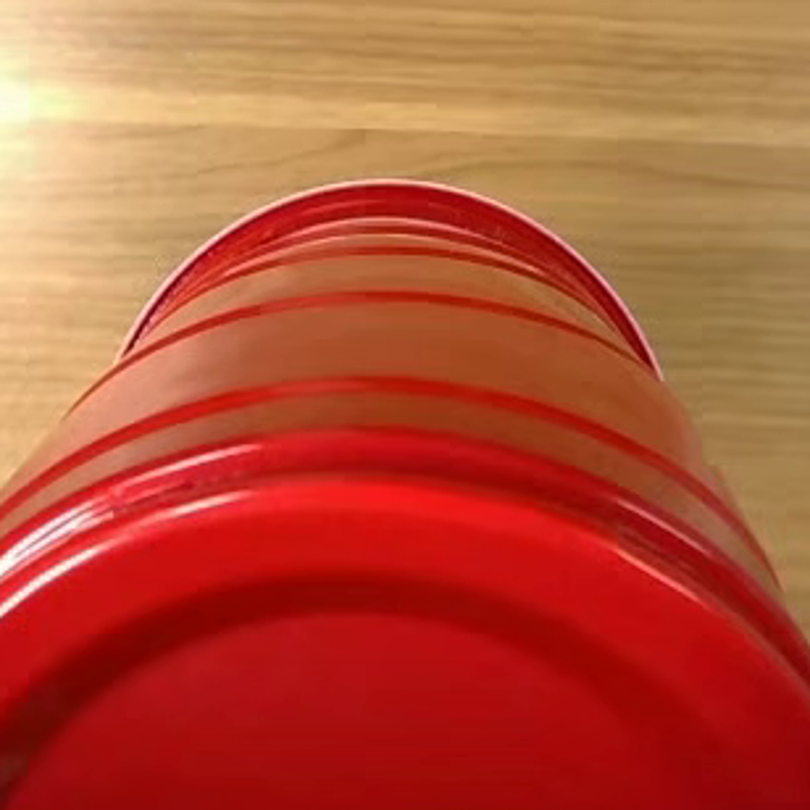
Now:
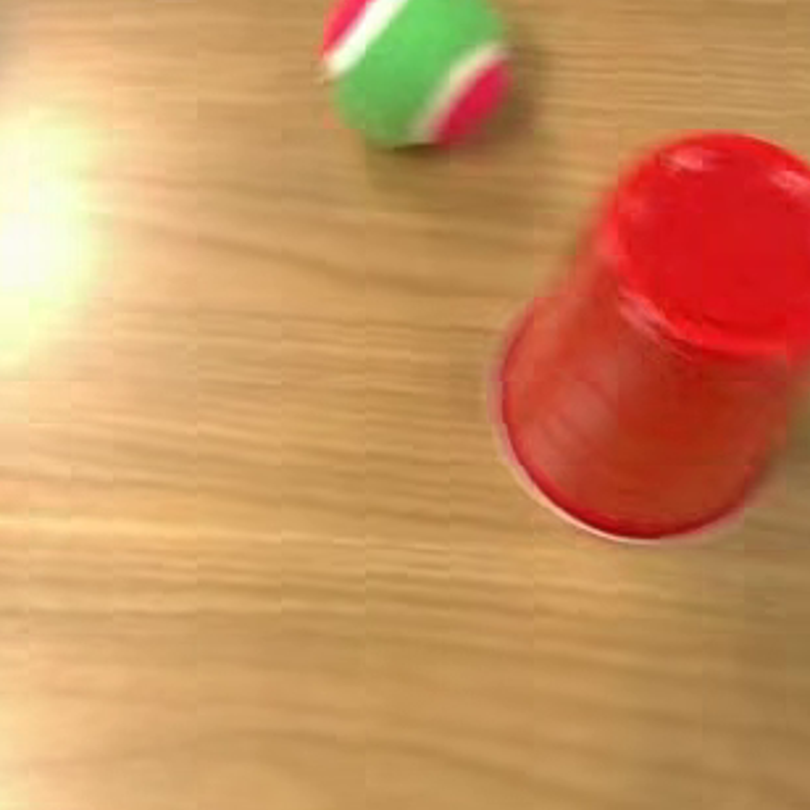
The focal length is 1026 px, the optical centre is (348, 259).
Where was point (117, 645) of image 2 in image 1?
out of view
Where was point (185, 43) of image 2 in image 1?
[60, 314]
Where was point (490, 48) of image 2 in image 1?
hidden
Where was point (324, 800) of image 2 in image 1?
out of view
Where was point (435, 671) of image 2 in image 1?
out of view
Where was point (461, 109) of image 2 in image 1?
hidden
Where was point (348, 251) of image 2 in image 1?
hidden
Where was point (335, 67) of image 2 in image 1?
hidden
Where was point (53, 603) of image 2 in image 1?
out of view
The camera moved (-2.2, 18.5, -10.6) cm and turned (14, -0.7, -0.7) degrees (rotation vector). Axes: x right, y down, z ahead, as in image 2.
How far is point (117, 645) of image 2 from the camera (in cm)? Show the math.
In image 1: out of view, so can't triangulate
Depth ≈ 31.5 cm
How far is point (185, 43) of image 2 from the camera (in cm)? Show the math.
In image 1: (60, 314)
Lens distortion: small
Corrected for the turn = (60, 314) rotated by (-14, 0.7, 0.7) degrees = (59, 570)
Parallax in y = 570 − 43 = 527 px
Pixels from centre = 570 − 259 = 311 px
Depth = (focal length × move down − pixels from centre × move ahead) ÷ parallax = (1026 × 18.5 − 311 × (-10.6)) ÷ 527 = (18981 − (-3296.6)) ÷ 527 = 22277.6 ÷ 527 = 42.3 cm
